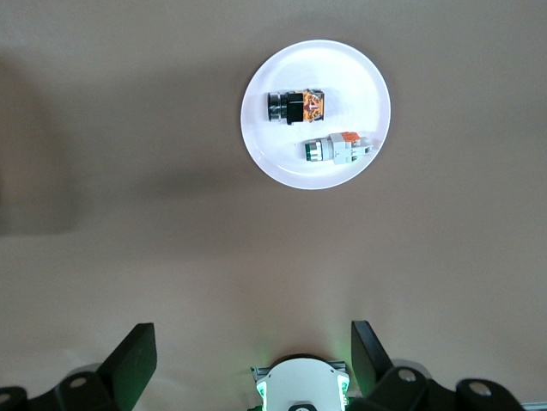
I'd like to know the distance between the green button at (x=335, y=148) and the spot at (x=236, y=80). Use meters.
0.15
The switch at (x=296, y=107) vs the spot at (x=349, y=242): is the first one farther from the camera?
no
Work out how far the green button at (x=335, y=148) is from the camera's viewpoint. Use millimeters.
408
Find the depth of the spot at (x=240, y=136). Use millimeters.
440
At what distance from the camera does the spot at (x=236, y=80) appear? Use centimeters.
41
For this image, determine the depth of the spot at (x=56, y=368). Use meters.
0.67
